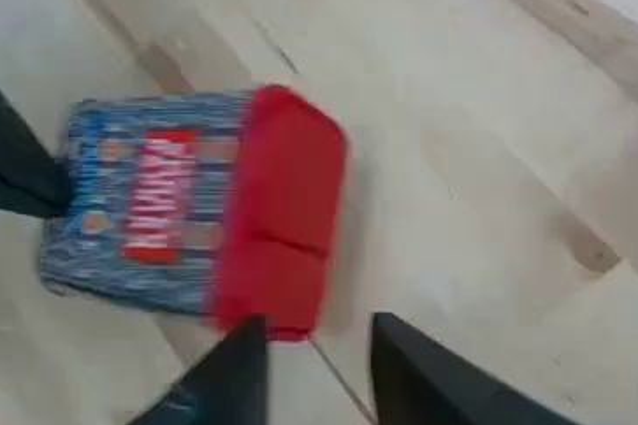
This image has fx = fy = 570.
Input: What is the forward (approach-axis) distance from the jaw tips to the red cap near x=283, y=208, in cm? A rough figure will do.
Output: 6
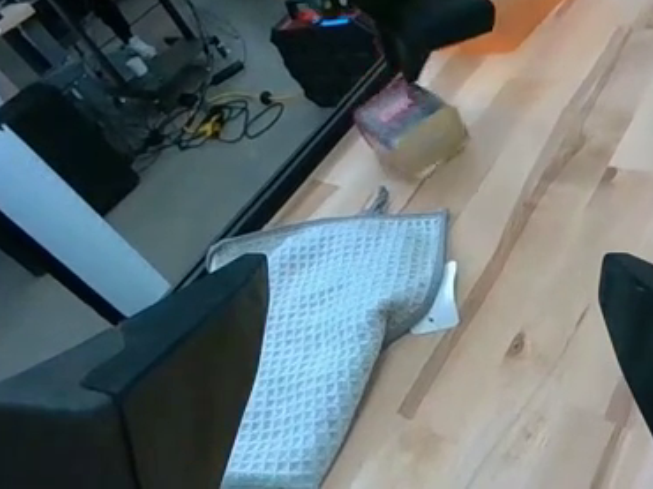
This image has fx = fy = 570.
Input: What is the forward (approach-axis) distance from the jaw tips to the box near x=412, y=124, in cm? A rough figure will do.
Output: 38
